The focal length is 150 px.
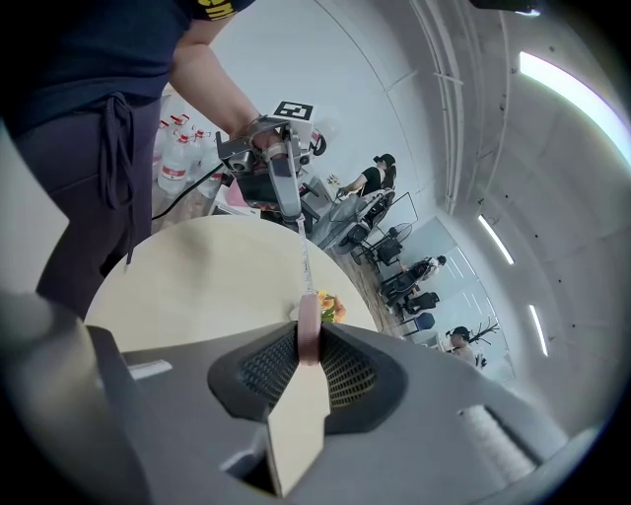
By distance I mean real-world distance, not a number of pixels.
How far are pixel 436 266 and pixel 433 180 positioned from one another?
1.938 m

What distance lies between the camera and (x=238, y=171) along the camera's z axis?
0.204 metres

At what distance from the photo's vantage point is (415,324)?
3007 mm

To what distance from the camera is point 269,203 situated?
0.216m

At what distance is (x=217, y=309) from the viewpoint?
267mm

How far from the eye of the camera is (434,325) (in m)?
2.913

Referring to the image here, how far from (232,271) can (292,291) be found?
0.625 feet

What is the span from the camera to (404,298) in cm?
336.3

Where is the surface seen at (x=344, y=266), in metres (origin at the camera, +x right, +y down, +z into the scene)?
(0.559, 0.316, 2.630)

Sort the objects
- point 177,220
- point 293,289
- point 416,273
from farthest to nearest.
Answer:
1. point 416,273
2. point 177,220
3. point 293,289

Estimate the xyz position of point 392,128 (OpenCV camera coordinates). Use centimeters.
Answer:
(109.8, -166.8, 157.6)

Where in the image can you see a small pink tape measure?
(308, 319)

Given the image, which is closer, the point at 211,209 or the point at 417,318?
the point at 211,209

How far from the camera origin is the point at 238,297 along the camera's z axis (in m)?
0.317

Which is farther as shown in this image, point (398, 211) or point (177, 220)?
point (398, 211)

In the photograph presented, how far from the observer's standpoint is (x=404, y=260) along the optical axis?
3827 mm

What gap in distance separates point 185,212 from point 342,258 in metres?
2.443

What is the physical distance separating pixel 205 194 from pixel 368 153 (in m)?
2.111
